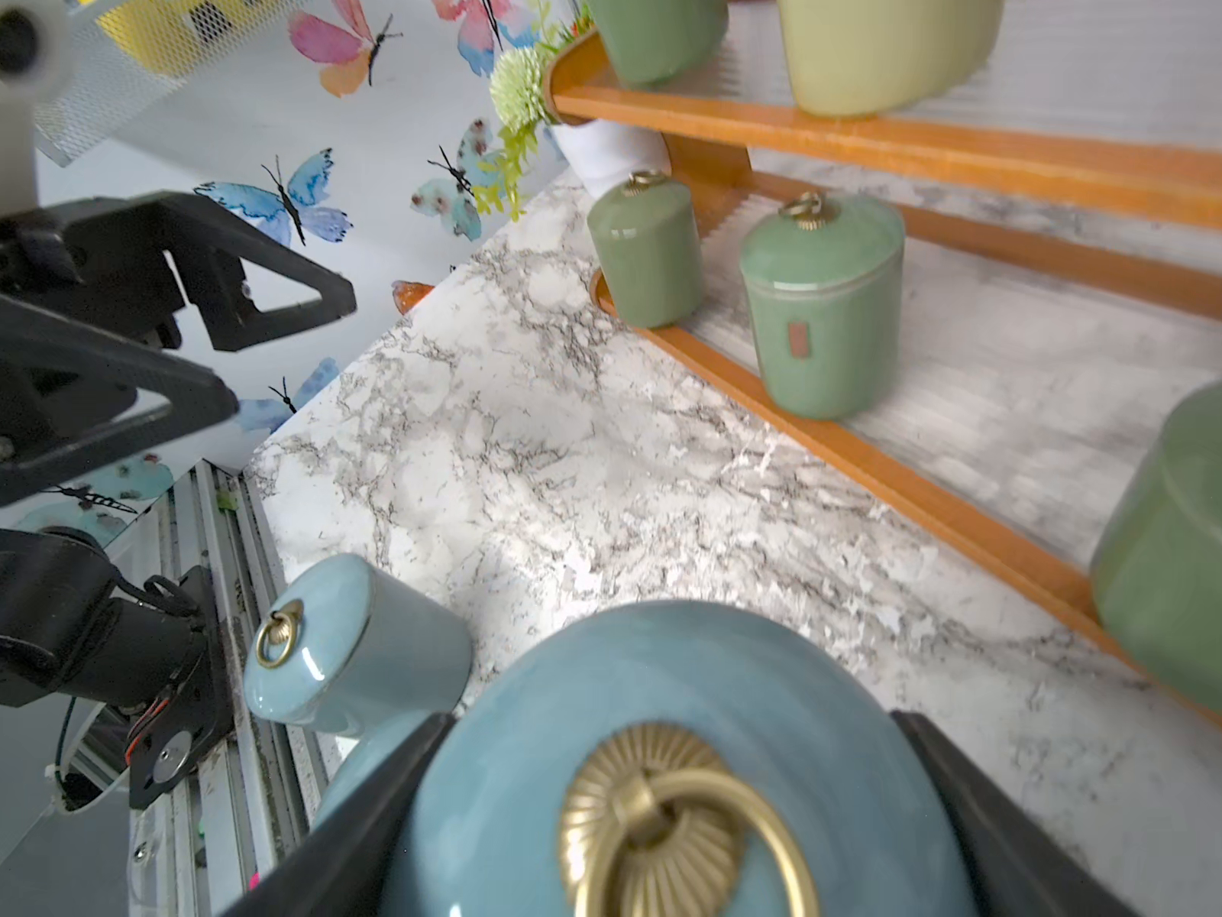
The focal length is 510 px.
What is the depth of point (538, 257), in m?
0.592
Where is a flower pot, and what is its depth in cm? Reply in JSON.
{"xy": [609, 150], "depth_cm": 44.3}
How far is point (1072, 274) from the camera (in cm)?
30.0
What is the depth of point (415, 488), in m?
0.437
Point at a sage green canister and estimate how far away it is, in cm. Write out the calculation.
Pixel: (823, 253)
Edges: (748, 302), (899, 310)
Size in the image = sqrt((899 - 748)**2 + (310 - 302)**2) = 151 px
Physical size ~ 7.3 cm
Distance = focal length * physical size / size in the image = 510 * 7.3 / 151 = 24.7 cm
